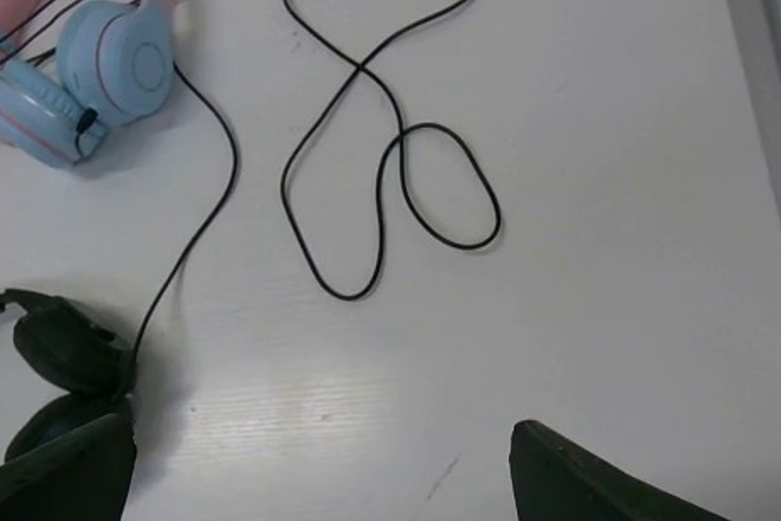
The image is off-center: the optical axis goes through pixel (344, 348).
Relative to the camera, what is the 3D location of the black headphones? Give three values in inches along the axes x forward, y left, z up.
(17.0, 6.8, -0.2)
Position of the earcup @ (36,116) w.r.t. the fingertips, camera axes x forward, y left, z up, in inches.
(12.2, 8.3, 7.1)
